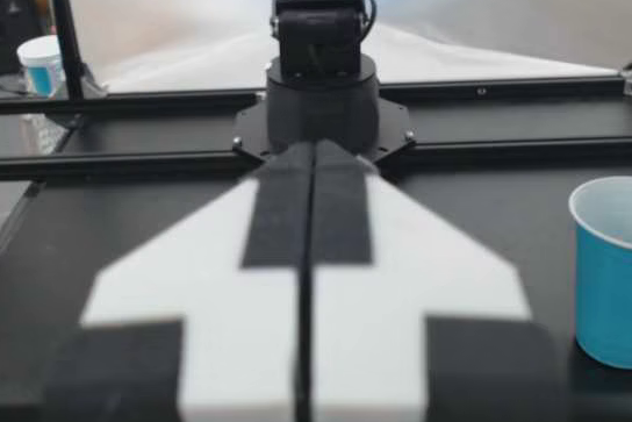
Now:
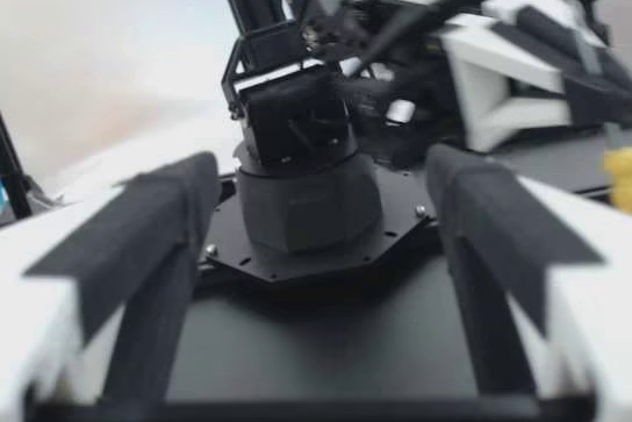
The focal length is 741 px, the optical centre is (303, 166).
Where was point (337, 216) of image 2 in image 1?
[343, 128]
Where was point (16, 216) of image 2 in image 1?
[70, 97]
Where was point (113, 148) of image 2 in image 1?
[156, 52]
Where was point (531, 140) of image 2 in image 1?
[508, 98]
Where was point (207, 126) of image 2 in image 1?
[239, 45]
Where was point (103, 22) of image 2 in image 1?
out of view
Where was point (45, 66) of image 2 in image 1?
out of view
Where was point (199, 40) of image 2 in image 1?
out of view
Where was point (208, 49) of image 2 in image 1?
out of view
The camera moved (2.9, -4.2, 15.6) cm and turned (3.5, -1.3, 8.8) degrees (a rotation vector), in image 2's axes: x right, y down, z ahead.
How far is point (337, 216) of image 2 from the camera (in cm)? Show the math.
In image 1: (343, 128)
Lens distortion: small
Corrected for the turn = (343, 128) rotated by (-3.5, 1.3, -8.8) degrees = (357, 166)
Parallax in y = 166 - 216 = -50 px
Pixels from centre = 166 - 166 = 0 px
Depth = (focal length * move down - pixels from centre * move ahead) / parallax = (741 * (-4.2) - 0 * 15.6) / (-50) = (-3112.2 - 0) / (-50) = -3112.2 / (-50) = 62.2 cm
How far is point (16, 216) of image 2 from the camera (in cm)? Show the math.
In image 1: (70, 97)
Lens distortion: small
Corrected for the turn = (70, 97) rotated by (-3.5, 1.3, -8.8) degrees = (85, 177)
Parallax in x = 85 - 16 = 69 px
Pixels from centre = 85 - 303 = -218 px
Depth = (focal length * move right - pixels from centre * move ahead) / parallax = (741 * 2.9 - (-218) * 15.6) / 69 = (2148.9 - (-3400.8)) / 69 = 5549.7 / 69 = 80.4 cm
